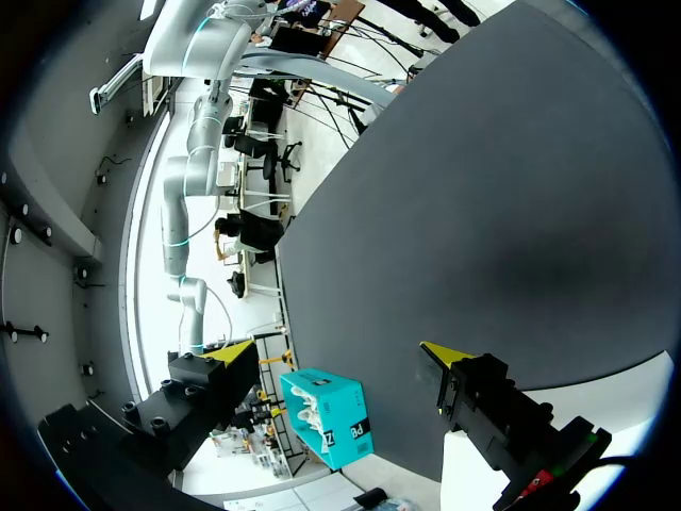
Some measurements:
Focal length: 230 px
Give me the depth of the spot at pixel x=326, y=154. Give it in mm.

The depth is 2329 mm.

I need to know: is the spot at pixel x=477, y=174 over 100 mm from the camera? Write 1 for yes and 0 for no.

1

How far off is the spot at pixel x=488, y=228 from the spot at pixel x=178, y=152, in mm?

Somewhere around 4833 mm.

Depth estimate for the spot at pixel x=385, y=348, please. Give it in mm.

526 mm.

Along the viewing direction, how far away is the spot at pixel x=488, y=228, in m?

It's about 0.304 m away.

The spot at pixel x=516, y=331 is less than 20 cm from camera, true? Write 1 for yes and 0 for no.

0

